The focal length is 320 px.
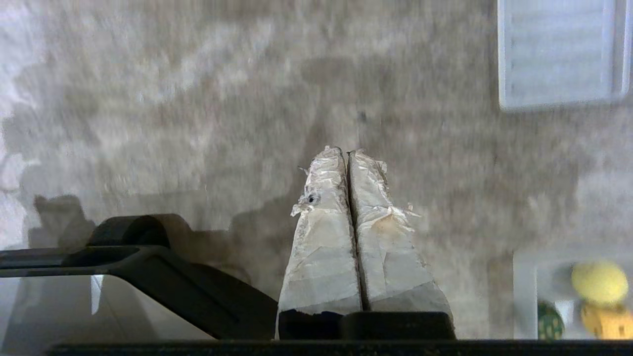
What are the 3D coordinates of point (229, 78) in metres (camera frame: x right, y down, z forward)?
(-0.142, -0.162, 0.510)

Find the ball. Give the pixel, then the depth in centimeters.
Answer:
(600,283), 47.0 centimeters

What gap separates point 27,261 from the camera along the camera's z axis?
1.136 feet

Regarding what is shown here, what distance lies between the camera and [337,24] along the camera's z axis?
0.486m

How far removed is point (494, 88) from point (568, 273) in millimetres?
332

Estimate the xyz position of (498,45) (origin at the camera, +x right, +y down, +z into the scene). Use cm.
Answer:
(27.0, -20.0, 47.3)

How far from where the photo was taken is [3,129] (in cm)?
54.9

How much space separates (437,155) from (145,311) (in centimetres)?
44.3

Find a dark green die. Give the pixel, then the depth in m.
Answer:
(550, 322), 0.484 m

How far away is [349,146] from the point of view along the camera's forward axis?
1.685 feet

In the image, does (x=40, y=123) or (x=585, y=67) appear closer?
(x=585, y=67)

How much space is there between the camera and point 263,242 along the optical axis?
0.549 m

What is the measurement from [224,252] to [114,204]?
8.36 inches

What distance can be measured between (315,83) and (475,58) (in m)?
0.248

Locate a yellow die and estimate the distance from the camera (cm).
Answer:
(608, 320), 48.0 cm

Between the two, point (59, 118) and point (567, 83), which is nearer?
point (567, 83)

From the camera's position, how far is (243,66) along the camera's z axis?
0.505 m

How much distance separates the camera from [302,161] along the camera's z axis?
523 mm

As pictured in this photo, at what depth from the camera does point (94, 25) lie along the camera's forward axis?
51.0 centimetres

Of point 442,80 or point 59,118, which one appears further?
point 59,118
